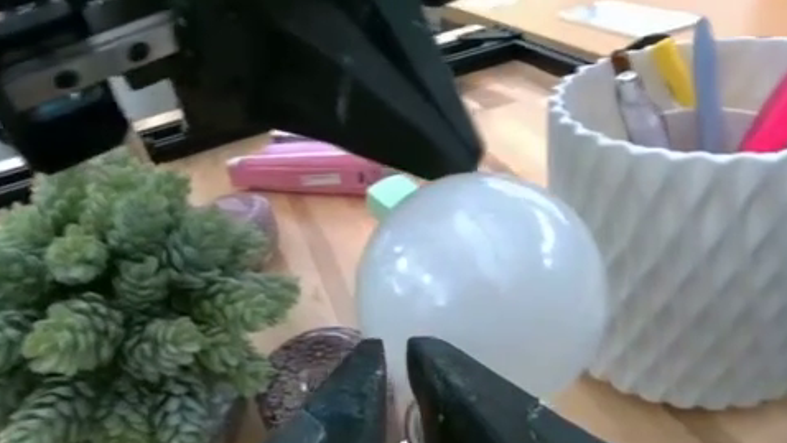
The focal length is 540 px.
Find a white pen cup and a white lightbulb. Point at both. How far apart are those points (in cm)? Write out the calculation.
White pen cup: pixel (736, 233), depth: about 16.8 cm
White lightbulb: pixel (479, 269), depth: about 11.9 cm
Difference in the image plane: about 9.3 cm
Depth difference = 16.8 - 11.9 = 4.9 cm
Distance = sqrt(difference in the image plane^2 + depth difference^2) = sqrt(9.3^2 + 4.9^2) = 10.5 cm
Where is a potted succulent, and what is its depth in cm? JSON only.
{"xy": [81, 364], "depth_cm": 15.9}
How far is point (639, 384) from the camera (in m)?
0.224
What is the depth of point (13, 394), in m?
0.168
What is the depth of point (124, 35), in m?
0.140
